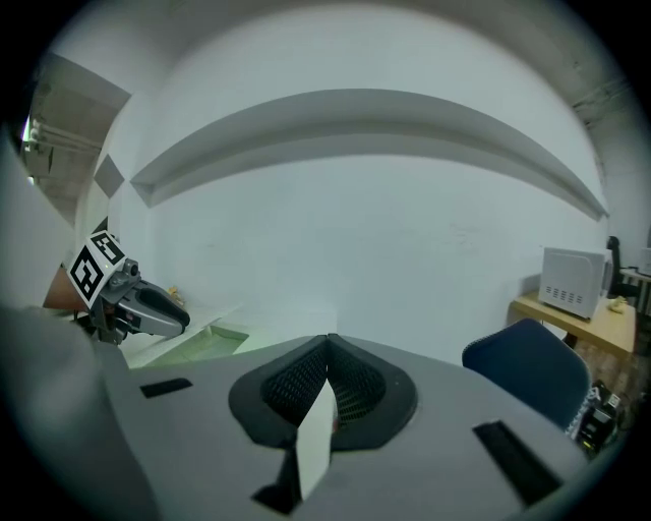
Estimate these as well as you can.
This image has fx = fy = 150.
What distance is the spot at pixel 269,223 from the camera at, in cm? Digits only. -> 53.6
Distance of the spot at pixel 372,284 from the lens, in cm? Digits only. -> 52.5
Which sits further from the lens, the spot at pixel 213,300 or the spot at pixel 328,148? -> spot at pixel 213,300
